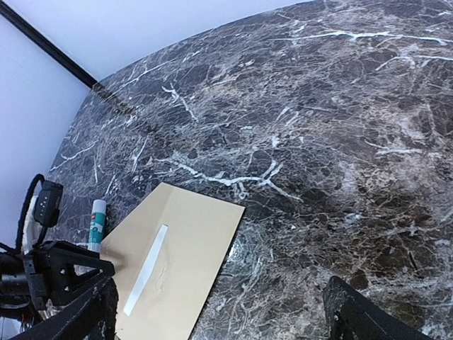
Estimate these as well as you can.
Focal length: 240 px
(1) In order to align with the envelope, should the arm translate left or right?
Solution: Left.
(2) What distance is the glue stick from the robot's fingertips? (Unit: inches) Roughly is fine.
Solution: 13 inches.
(3) The envelope — how far ahead of the fingertips along the approach axis? (Unit: inches) Roughly is fine.
Solution: 6 inches.
